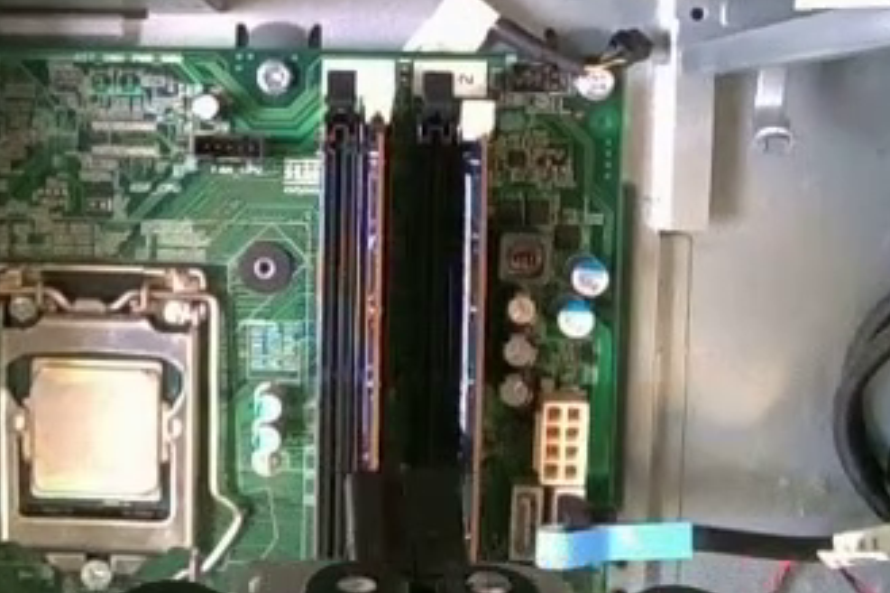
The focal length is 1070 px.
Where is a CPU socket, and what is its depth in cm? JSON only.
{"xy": [106, 345], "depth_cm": 24.2}
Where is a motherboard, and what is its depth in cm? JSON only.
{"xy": [17, 334], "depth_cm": 24.3}
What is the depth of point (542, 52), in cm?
23.7
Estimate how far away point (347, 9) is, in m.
0.251
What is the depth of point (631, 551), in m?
0.229
